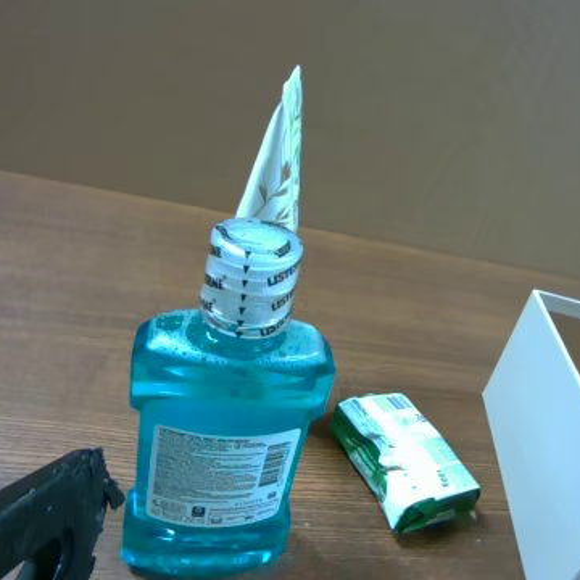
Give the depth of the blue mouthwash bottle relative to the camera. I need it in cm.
~18.9 centimetres

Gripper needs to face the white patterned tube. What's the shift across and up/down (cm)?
left: 4.1 centimetres, then up: 2.0 centimetres

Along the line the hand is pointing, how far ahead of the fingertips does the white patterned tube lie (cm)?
~18.8 centimetres

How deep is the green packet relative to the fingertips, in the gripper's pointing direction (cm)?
~15.5 centimetres

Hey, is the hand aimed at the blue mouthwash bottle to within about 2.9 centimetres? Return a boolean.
false

